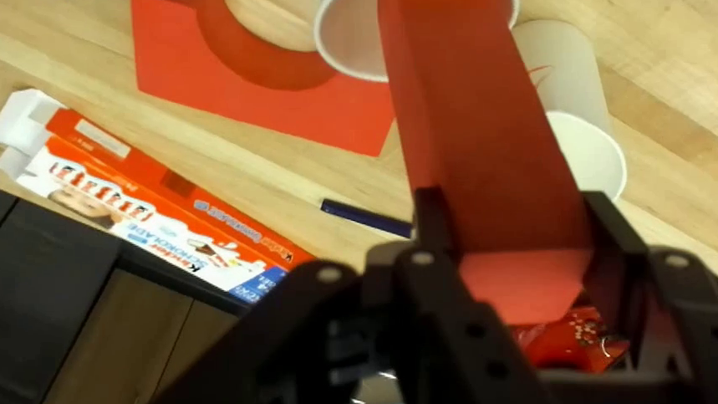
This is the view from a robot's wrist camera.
Could you estimate how far the red arch block at pixel [261, 80] is from the camera?
A. 0.350 m B. 0.199 m
A
Of the long red block at pixel [478, 112] and the point at [273, 212], which sits deeper in the scene?
A. the long red block at pixel [478, 112] B. the point at [273, 212]
B
Along the viewing direction, how far away is the point at [72, 314]?
A. 4.554 m B. 7.885 m C. 2.631 m
C
How far is the point at [227, 345] from me, looking through this camera?
A. 0.101 m B. 0.205 m
A
Out of the point at [452, 247] and the point at [81, 299], which one is the farther away?
A. the point at [81, 299] B. the point at [452, 247]
A
Estimate the camera's range to the point at [106, 367].
A. 3.836 m B. 2.413 m
B
